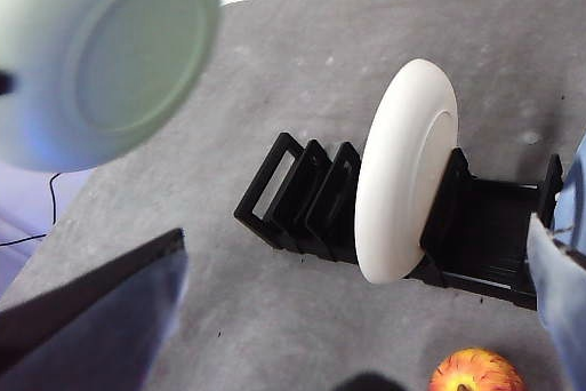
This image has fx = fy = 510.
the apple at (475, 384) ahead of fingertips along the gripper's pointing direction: 165 millimeters
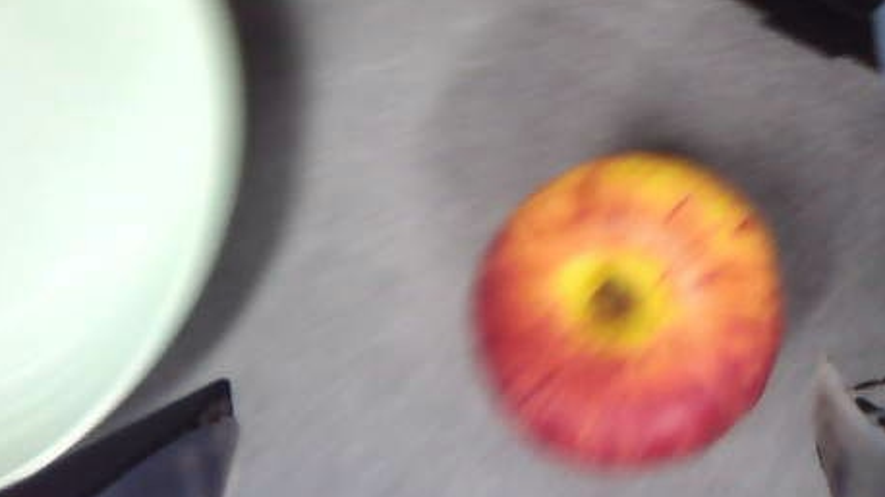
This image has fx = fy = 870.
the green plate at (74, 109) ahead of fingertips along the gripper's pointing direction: 130 millimeters
